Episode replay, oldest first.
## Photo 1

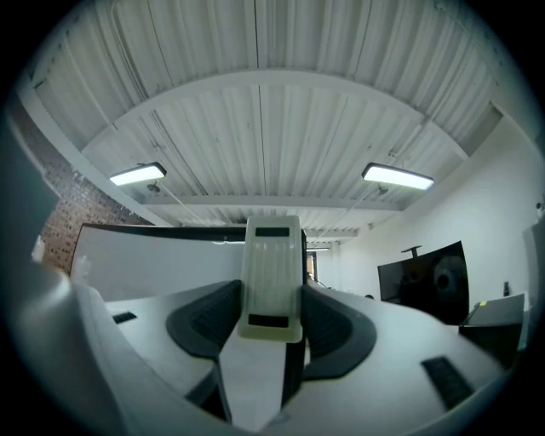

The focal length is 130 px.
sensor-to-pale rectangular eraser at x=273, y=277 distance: 0.3ft
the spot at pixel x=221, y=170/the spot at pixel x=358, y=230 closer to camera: the spot at pixel x=221, y=170
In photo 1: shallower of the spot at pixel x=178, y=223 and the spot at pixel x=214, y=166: the spot at pixel x=214, y=166
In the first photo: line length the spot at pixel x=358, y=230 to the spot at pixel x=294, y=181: 9.4ft
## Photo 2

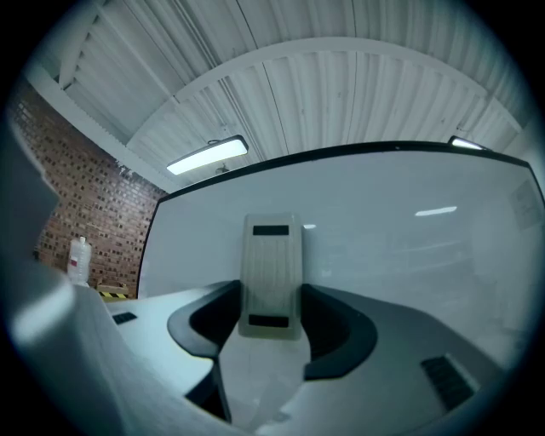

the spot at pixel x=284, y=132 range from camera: 4.4ft
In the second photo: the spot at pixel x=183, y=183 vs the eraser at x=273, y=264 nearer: the eraser at x=273, y=264
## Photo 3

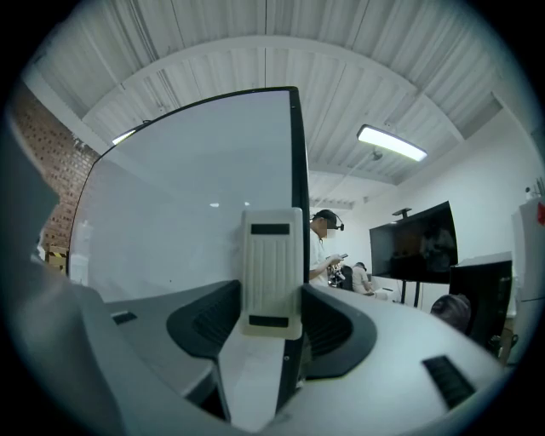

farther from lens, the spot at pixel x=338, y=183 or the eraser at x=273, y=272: the spot at pixel x=338, y=183
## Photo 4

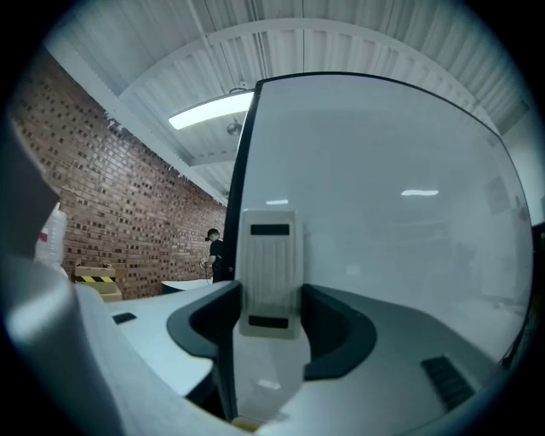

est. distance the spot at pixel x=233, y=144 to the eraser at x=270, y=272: 7.8ft
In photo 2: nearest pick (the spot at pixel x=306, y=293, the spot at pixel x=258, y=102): the spot at pixel x=306, y=293
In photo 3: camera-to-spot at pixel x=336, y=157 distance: 6.6ft
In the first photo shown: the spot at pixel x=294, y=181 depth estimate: 6.2ft
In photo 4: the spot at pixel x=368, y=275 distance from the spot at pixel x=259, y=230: 0.4ft
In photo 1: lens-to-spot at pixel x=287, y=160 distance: 5.0ft
